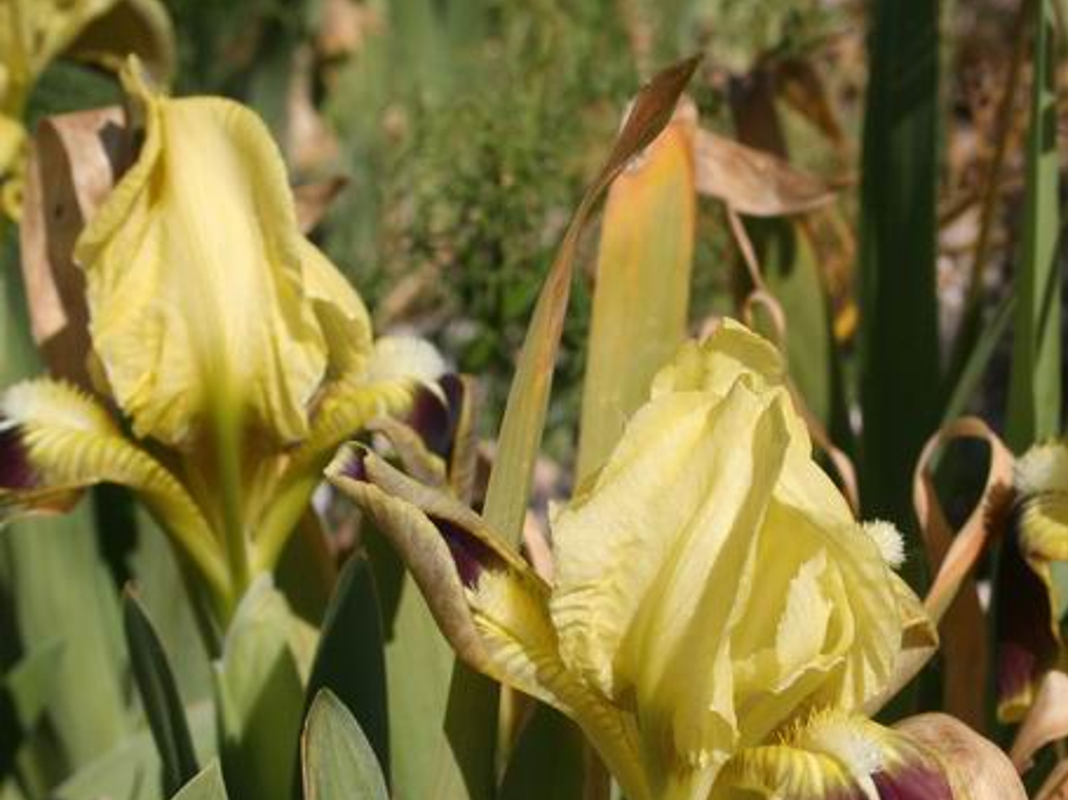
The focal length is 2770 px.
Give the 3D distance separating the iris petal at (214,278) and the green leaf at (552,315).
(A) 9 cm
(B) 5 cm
B
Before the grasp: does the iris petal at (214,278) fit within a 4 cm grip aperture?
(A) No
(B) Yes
B
